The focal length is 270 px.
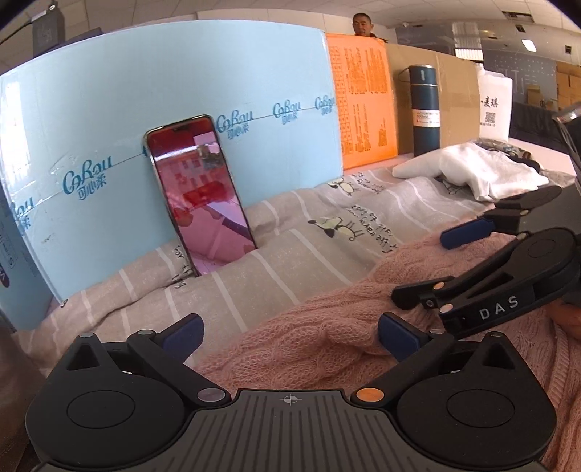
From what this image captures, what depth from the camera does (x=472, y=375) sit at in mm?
59

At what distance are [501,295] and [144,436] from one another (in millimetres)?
135

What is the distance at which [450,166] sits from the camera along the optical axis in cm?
32.4

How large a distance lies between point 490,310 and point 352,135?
0.48m

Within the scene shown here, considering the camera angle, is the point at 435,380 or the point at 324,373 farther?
the point at 324,373

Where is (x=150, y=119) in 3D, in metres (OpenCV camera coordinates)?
(-0.136, -0.126, 0.214)

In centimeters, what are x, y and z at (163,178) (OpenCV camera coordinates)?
(-11.9, -6.6, 22.6)

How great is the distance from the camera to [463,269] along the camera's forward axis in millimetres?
183

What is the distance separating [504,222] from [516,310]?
0.362 ft

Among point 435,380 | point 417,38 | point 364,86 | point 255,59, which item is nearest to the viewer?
point 435,380

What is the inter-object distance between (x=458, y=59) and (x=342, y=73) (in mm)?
447

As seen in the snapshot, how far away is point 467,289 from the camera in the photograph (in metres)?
0.12

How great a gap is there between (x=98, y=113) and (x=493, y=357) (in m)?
0.31

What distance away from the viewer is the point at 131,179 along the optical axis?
22.0cm

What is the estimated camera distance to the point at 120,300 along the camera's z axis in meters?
0.20

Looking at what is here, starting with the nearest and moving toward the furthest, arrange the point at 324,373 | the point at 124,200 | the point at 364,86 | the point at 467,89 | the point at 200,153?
the point at 324,373 < the point at 124,200 < the point at 200,153 < the point at 364,86 < the point at 467,89

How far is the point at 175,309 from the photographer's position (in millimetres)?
211

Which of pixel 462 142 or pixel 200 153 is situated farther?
pixel 462 142

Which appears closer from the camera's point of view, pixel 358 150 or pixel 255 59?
pixel 255 59

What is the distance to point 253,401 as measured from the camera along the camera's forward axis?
58mm

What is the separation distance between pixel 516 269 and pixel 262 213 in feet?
0.87

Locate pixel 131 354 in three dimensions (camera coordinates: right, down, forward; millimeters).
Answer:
(-56, 37, 78)

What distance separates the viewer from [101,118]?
179 millimetres
